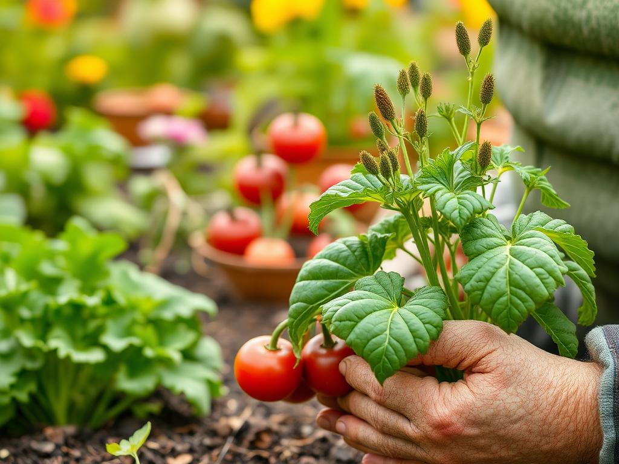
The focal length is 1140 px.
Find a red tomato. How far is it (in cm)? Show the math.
Pixel: (266, 369)
Edges: (237, 353), (297, 386)
Size in the image = √((297 − 237)² + (386 − 353)²) = 68 px
Physical size ≈ 7.3 cm
Depth = focal length × physical size ÷ size in the image = 1140 × 7.3 ÷ 68 = 122.4 cm
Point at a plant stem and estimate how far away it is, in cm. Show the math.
Pixel: (442, 264)
Edges: (430, 198), (457, 318)
Size in the image = √((457 − 430)² + (318 − 198)²) = 123 px
Physical size ≈ 12.4 cm
Depth = focal length × physical size ÷ size in the image = 1140 × 12.4 ÷ 123 = 114.9 cm
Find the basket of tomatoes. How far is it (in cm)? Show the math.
Pixel: (275, 213)
Edges: (238, 293), (316, 119)
Size in the image = √((316 − 238)² + (293 − 119)²) = 191 px
Physical size ≈ 33.2 cm
Depth = focal length × physical size ÷ size in the image = 1140 × 33.2 ÷ 191 = 198.2 cm
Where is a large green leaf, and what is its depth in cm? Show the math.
Pixel: (387, 321)
Edges: (323, 319), (441, 321)
Size in the image = √((441 − 323)² + (321 − 319)²) = 118 px
Physical size ≈ 10.9 cm
Depth = focal length × physical size ÷ size in the image = 1140 × 10.9 ÷ 118 = 105.3 cm
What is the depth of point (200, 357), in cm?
152.5
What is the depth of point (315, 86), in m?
2.398
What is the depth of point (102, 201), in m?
2.306
